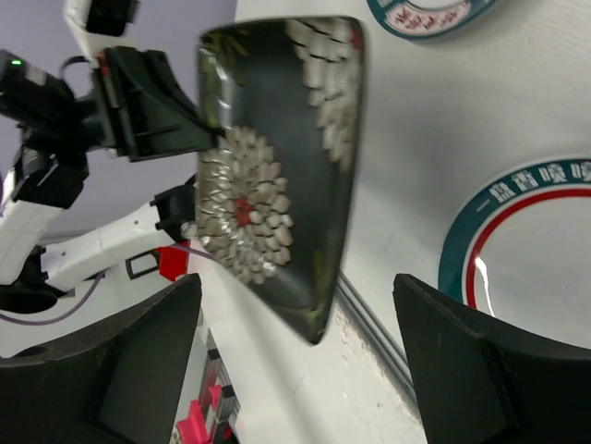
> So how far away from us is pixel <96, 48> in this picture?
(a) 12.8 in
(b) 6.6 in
a
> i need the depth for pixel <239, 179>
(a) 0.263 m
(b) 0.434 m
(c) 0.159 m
a
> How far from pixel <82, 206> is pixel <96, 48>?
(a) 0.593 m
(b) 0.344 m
a
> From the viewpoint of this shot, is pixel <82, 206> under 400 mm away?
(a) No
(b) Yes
a
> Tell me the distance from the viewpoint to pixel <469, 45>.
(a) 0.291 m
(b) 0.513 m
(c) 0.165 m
a
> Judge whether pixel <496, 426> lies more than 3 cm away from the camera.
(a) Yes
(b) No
a
